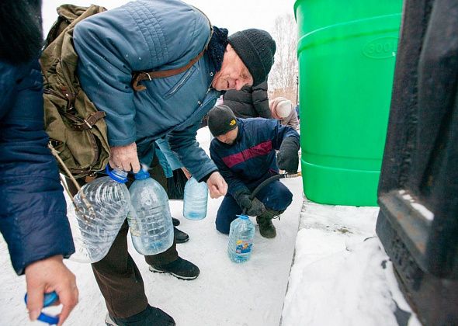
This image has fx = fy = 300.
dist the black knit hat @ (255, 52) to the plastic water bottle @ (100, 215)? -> 88.7 centimeters
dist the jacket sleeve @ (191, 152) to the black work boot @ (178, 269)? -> 60.2 centimeters
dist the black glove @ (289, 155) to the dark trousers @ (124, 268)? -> 93.4 centimeters
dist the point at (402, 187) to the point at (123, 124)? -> 78.0 centimeters
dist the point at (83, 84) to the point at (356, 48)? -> 89.7 centimeters
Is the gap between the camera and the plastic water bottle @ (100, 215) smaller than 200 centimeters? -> yes
